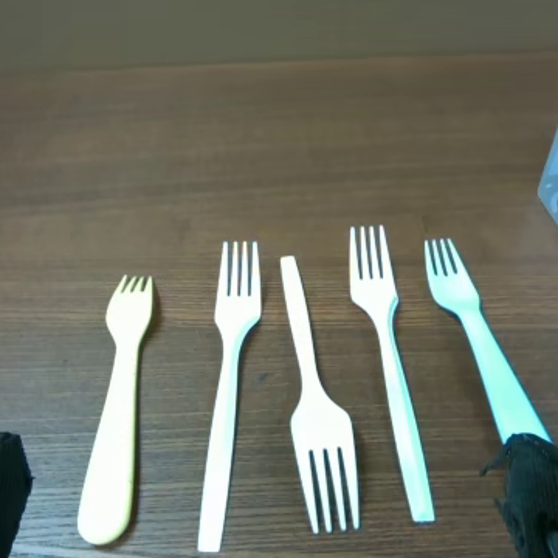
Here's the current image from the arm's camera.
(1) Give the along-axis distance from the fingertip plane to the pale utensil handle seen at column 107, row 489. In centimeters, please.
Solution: 8.8
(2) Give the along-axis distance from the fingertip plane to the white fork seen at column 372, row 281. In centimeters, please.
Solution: 20.3
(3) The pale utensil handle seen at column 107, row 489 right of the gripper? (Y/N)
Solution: N
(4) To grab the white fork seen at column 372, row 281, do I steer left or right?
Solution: right
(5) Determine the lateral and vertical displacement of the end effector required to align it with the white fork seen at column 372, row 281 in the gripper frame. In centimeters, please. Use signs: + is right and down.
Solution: 6.3, 6.2
